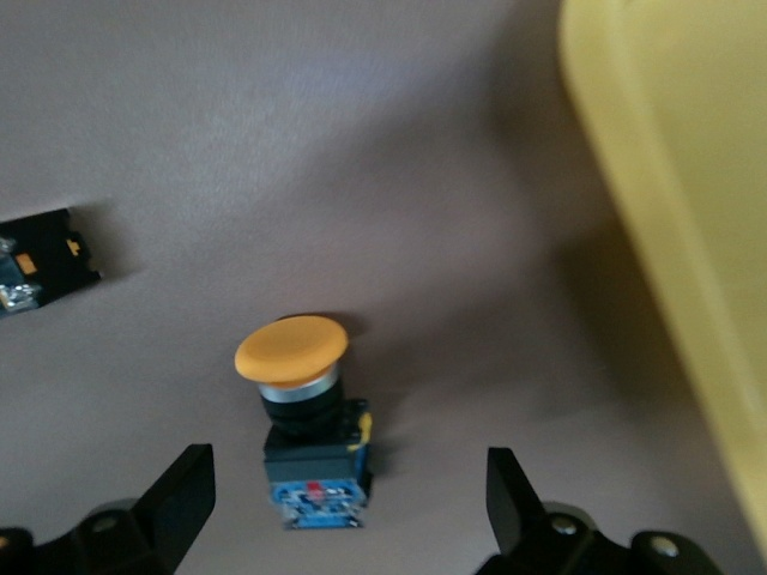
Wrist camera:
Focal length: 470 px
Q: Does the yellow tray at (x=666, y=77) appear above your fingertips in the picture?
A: Yes.
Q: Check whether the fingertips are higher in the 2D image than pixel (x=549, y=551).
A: Yes.
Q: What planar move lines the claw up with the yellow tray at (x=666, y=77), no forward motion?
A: About 10.0 centimeters to the right and 12.9 centimeters up.
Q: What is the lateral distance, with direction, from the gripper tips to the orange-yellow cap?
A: Just about 2.2 centimeters to the left.
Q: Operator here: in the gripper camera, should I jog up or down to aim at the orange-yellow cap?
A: Go up to aim at the orange-yellow cap.
